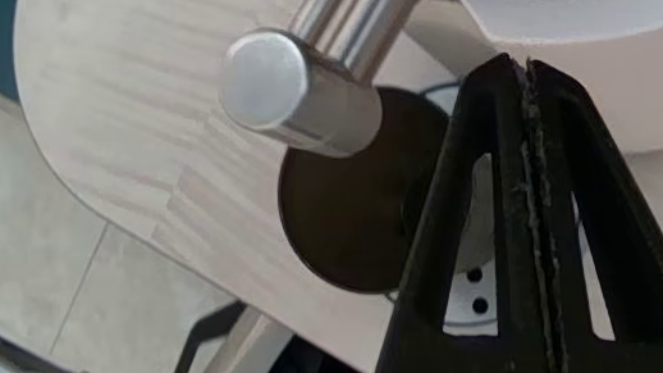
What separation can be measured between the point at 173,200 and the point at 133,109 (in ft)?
0.22

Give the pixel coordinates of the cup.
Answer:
(346, 217)

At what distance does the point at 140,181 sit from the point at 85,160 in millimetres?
45

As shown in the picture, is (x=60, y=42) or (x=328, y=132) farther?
(x=60, y=42)

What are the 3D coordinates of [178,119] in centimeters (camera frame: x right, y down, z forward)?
(-9.4, -4.3, 53.1)

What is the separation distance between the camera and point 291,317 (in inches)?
18.97

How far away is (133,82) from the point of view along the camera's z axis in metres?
0.55

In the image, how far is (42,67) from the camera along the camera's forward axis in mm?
579

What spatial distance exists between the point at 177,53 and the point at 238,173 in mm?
92

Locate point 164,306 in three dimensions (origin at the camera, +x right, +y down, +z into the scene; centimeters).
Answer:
(-27.8, 20.0, 146.9)

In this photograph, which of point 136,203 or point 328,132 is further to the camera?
point 136,203

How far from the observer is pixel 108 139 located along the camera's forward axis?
1.811ft

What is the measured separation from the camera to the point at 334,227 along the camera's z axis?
310 mm

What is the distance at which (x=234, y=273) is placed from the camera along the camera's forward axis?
0.50m

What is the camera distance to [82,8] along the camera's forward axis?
1.874ft

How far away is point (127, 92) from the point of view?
55.0 cm

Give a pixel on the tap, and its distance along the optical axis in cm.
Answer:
(286, 89), 19.6 cm

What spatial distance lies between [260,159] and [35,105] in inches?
6.88
